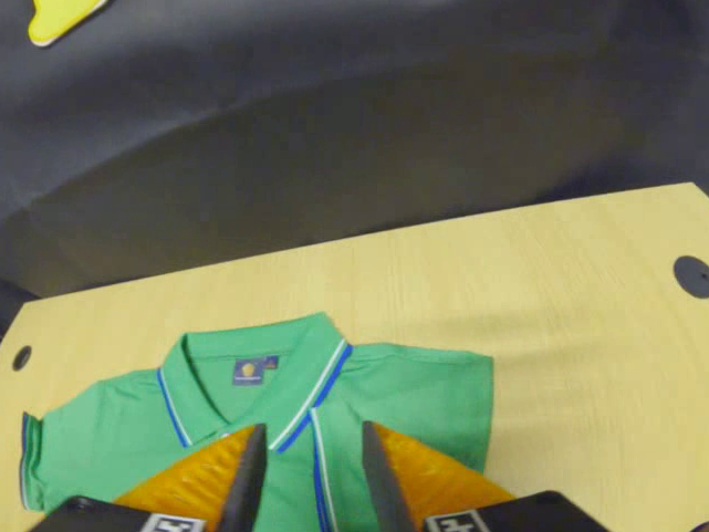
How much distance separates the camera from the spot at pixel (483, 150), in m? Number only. 0.301
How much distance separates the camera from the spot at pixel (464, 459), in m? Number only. 0.188
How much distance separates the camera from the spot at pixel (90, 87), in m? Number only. 0.213
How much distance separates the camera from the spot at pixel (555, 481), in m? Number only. 0.158
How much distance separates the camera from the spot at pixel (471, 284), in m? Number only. 0.302
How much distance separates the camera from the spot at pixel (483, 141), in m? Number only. 0.292
